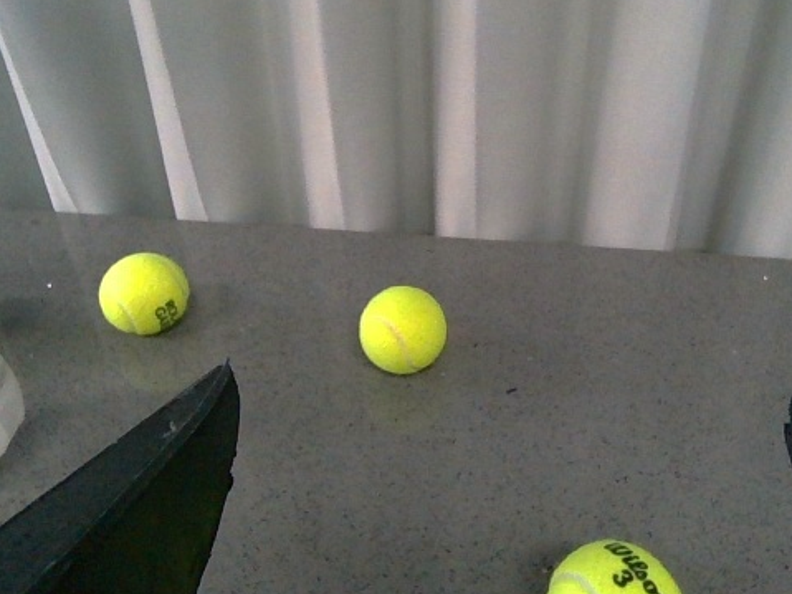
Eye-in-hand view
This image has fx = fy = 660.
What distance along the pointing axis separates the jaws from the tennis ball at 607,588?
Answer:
10.5 cm
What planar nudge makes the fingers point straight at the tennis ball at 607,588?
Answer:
Right by 6.5 cm, then down by 22.0 cm
